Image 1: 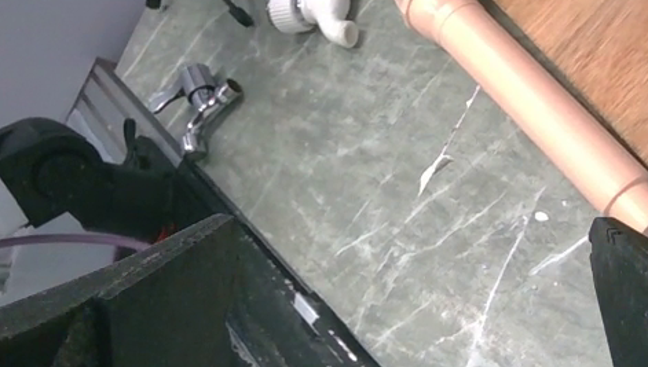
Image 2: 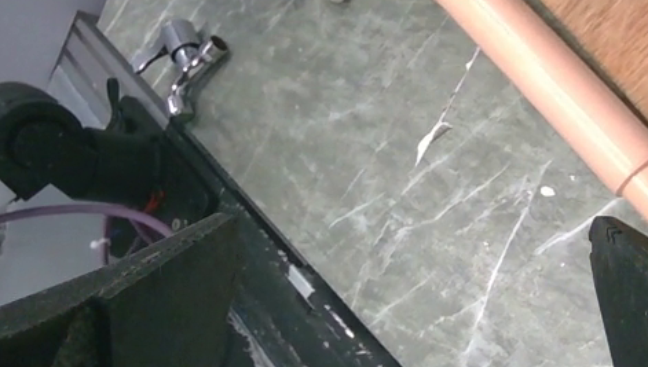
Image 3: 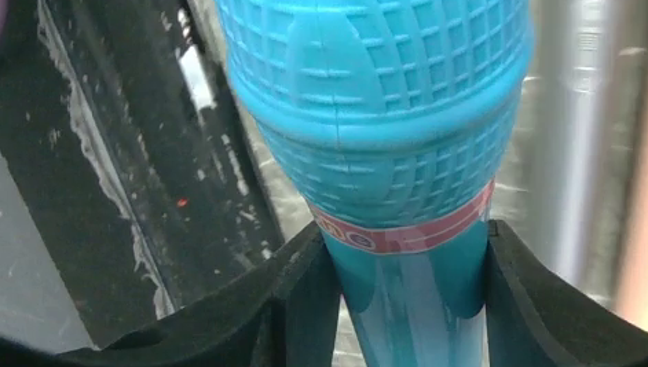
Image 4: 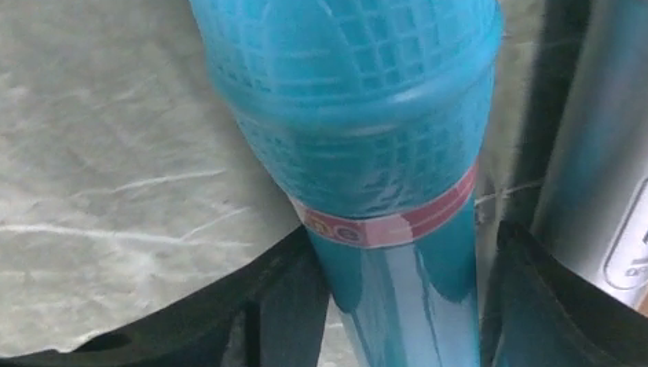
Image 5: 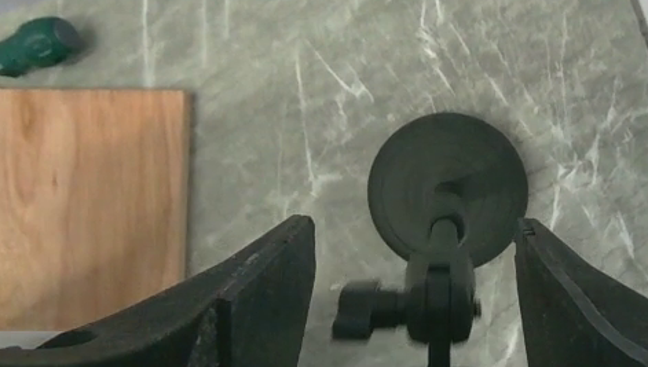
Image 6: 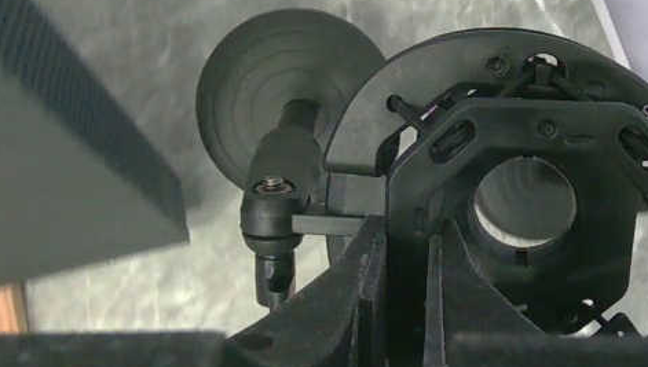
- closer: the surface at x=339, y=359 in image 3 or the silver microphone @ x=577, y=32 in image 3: The silver microphone @ x=577, y=32 in image 3.
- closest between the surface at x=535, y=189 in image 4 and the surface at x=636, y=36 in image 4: The surface at x=636, y=36 in image 4.
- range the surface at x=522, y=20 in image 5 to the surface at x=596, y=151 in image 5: 0.108 meters.
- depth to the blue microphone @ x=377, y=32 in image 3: 0.071 meters.
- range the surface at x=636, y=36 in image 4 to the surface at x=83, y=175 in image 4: 0.113 meters.
